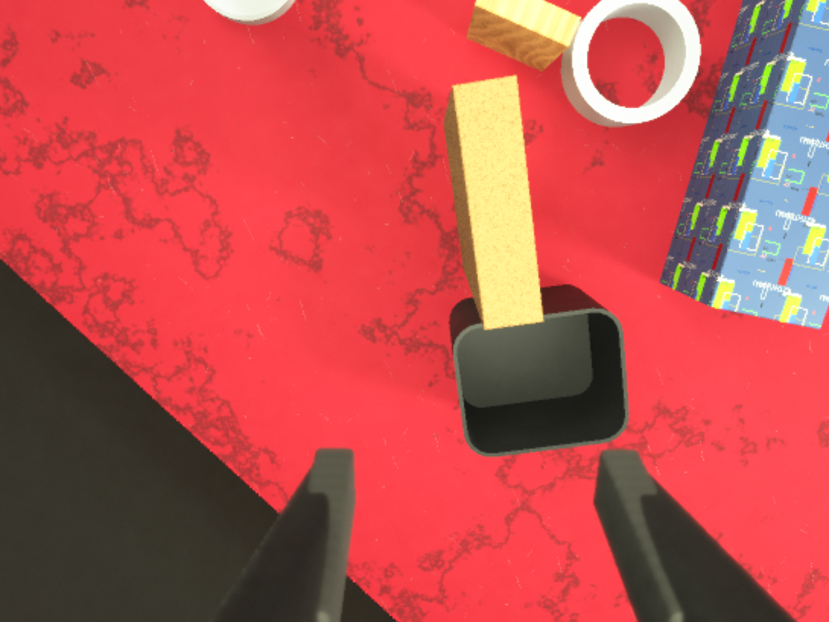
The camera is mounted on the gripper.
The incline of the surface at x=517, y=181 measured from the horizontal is 1°.
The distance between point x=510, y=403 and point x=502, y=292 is 29.0 cm.
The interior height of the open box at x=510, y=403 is 10.7 cm.
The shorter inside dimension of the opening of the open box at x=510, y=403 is 10.2 cm.
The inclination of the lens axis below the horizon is 78°.
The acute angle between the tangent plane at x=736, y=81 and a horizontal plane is 90°.
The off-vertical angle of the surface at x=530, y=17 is 89°.
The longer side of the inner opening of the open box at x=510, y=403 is 12.2 cm.
